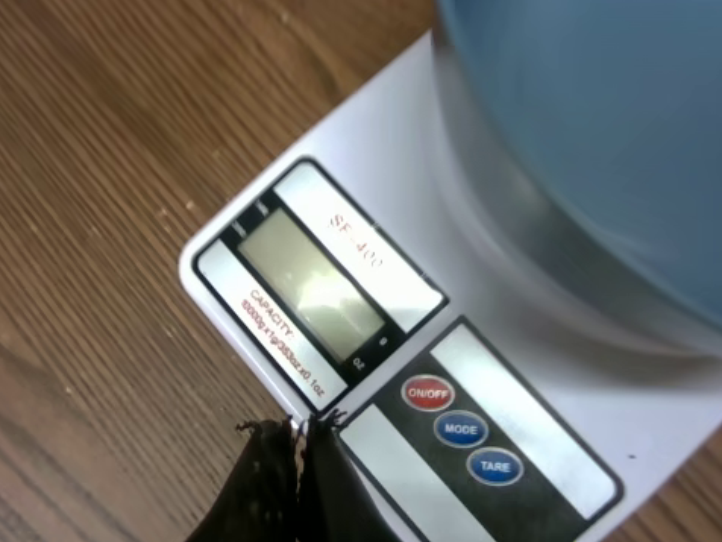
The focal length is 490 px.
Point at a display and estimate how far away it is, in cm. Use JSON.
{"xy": [311, 284], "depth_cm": 16.1}
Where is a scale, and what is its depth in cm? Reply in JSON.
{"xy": [524, 428], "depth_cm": 14.6}
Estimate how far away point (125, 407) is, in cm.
17.4
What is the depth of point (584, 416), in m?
0.145
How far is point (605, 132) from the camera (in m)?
0.147
